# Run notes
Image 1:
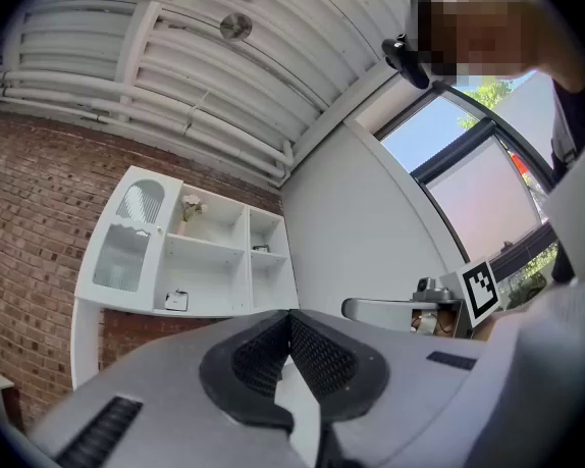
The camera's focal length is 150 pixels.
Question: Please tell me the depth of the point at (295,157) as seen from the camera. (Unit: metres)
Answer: 1.62 metres

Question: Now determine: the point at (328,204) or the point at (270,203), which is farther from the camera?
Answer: the point at (270,203)

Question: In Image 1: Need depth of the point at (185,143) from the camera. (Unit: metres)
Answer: 1.07 metres

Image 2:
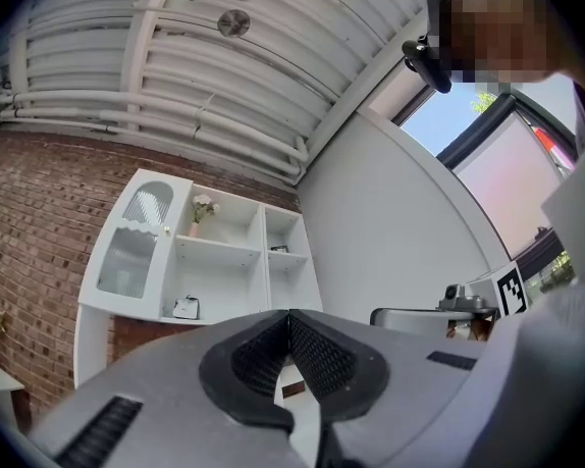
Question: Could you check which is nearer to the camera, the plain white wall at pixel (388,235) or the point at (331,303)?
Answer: the plain white wall at pixel (388,235)

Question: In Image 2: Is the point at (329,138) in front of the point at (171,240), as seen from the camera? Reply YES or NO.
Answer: NO

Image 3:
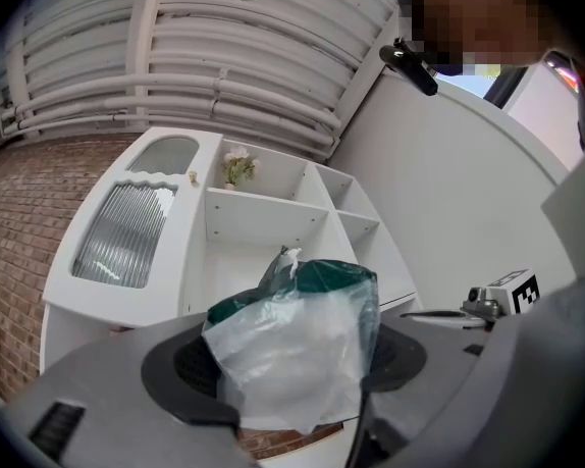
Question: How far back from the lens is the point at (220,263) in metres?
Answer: 0.51 metres

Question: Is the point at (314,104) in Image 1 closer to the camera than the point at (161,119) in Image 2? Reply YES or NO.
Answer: NO

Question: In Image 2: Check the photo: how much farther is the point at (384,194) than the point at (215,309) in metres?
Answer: 0.23 metres

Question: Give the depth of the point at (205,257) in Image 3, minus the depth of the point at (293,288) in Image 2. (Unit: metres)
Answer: -0.46 metres

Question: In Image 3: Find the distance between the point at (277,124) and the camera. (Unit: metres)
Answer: 1.04 metres

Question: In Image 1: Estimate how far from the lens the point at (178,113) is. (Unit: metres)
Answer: 0.89 metres

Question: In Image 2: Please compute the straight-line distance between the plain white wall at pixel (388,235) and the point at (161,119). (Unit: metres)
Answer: 1.90 metres

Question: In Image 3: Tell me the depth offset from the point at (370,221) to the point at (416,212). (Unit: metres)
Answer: 0.15 metres

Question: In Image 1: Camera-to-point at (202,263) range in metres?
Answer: 0.84 metres

